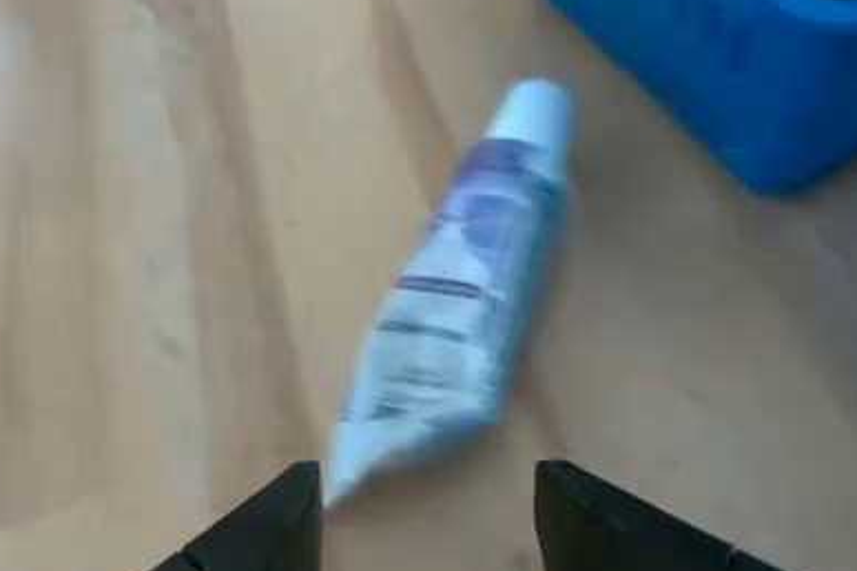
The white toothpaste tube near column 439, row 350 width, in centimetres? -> roughly 2.7 centimetres
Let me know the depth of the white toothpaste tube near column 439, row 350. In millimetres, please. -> The white toothpaste tube near column 439, row 350 sits about 133 millimetres away.
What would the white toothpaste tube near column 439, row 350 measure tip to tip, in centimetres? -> Roughly 8.6 centimetres at its longest.
